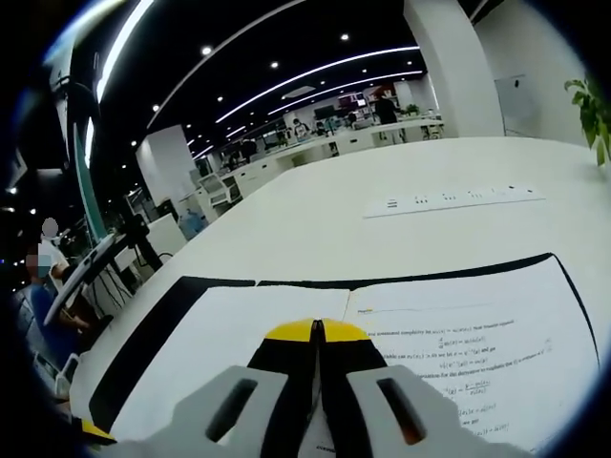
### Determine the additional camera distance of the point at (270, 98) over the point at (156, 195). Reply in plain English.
Estimated 117 cm.

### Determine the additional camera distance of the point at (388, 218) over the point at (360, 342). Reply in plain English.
Estimated 16 cm.

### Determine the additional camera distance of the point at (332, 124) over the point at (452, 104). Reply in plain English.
Estimated 339 cm.

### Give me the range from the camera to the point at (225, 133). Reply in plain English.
About 493 cm from the camera.

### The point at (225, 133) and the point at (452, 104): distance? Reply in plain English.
Straight line: 556 cm.

